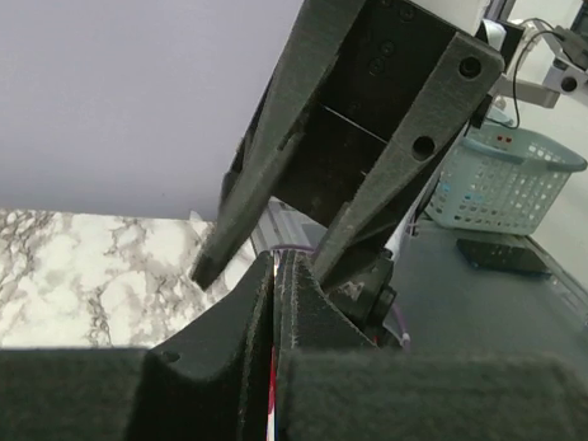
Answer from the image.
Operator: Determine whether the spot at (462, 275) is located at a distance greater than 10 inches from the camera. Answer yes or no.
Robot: Yes.
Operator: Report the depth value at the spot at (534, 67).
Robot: Around 32.0 inches.
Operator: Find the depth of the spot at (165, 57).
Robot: Around 25.6 inches.
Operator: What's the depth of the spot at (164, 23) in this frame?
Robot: Around 24.6 inches.
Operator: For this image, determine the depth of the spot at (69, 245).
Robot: Around 24.6 inches.
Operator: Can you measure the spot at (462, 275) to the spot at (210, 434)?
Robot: Around 31.5 inches.
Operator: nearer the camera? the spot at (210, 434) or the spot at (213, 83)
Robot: The spot at (210, 434).
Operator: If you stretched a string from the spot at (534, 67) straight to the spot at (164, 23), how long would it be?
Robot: Around 23.6 inches.
